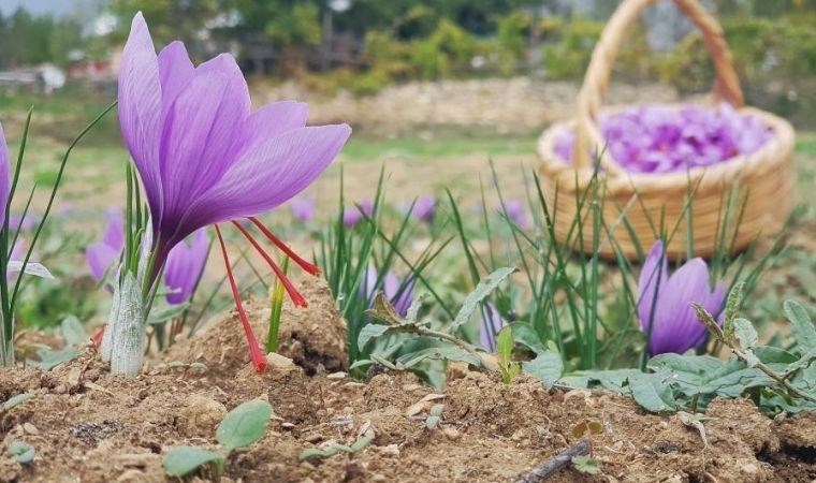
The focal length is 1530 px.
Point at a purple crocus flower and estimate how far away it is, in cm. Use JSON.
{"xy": [213, 150], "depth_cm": 37.8}
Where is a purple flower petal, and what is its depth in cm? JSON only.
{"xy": [142, 108], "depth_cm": 37.3}
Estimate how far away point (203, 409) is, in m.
0.373
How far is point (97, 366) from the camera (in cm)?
39.2
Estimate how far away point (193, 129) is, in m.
0.376
